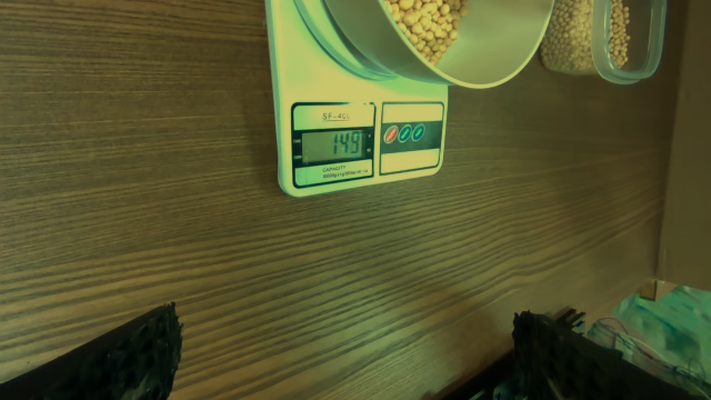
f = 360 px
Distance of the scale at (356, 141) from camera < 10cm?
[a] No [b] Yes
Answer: a
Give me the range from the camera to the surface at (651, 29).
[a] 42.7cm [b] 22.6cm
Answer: a
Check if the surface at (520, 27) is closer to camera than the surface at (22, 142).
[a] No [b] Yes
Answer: a
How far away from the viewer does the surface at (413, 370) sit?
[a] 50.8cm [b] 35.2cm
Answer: b
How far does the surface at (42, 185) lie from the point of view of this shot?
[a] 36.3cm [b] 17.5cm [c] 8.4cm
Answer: b
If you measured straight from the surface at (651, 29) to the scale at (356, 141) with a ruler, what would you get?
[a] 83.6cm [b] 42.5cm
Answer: b
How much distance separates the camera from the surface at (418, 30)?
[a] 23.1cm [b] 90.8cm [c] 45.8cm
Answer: a
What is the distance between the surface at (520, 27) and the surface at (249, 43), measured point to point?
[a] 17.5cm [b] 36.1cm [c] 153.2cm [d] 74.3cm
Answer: a
